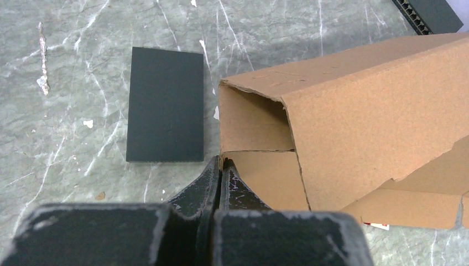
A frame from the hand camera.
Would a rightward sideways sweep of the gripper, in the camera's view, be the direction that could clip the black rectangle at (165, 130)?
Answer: No.
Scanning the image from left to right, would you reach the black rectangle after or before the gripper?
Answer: Before.
